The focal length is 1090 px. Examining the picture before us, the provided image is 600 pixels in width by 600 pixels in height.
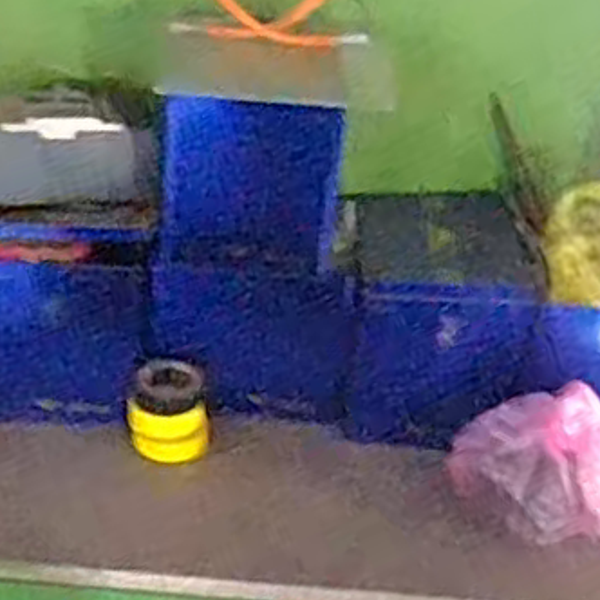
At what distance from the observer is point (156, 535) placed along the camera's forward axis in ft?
2.768

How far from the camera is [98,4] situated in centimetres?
87.9

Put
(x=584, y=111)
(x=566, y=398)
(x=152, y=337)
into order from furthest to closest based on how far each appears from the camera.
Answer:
(x=584, y=111) → (x=152, y=337) → (x=566, y=398)

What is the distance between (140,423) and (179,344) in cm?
7.0

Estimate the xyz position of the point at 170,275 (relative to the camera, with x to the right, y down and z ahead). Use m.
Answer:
(-0.093, -0.017, 0.790)

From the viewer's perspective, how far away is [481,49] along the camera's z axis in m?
0.876

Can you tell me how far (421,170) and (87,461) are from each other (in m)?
0.357

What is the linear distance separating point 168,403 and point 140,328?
0.064 meters

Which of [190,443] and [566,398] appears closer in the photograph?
[566,398]

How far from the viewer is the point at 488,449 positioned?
0.756m

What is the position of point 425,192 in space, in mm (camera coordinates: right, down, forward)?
(105, -89, 909)

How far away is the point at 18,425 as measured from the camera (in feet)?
2.690

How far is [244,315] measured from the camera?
0.804 m

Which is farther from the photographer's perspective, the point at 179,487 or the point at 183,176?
the point at 179,487

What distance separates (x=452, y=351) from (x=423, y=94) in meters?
0.216

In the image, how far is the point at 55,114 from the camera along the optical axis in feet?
2.557

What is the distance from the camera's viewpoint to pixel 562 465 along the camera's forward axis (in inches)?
29.11

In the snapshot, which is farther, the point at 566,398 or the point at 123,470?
the point at 123,470

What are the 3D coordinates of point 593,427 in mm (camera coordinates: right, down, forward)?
(201, 87, 743)

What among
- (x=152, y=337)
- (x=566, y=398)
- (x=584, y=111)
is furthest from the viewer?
(x=584, y=111)

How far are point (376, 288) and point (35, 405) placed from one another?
271 millimetres

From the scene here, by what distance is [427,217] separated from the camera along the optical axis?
0.908m

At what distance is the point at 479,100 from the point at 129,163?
294 mm
